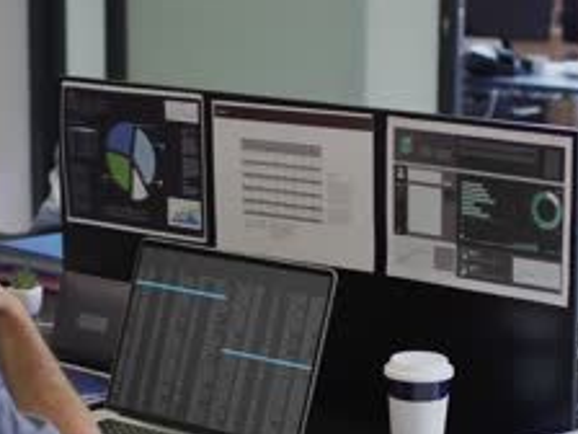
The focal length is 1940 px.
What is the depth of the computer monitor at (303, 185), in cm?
258.8
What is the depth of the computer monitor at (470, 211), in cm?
241.4
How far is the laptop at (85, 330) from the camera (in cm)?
287.3
